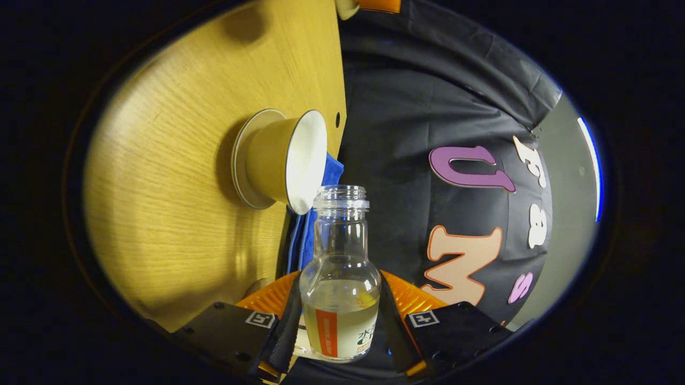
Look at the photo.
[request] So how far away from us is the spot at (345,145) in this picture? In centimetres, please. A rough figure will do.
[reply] 61
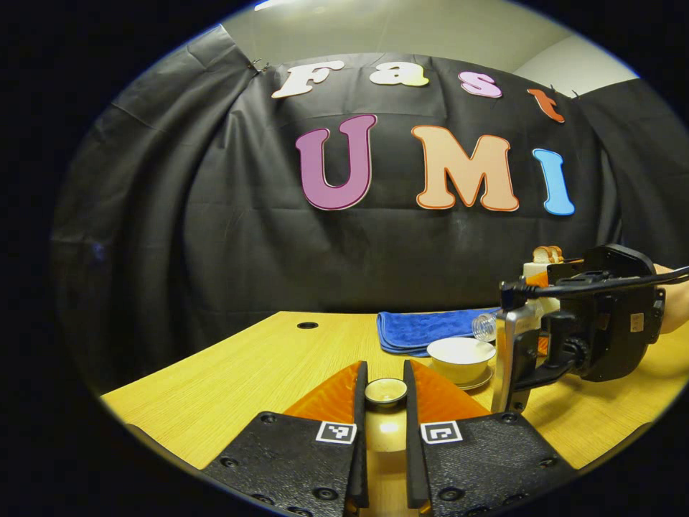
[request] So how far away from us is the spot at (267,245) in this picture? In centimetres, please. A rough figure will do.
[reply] 69
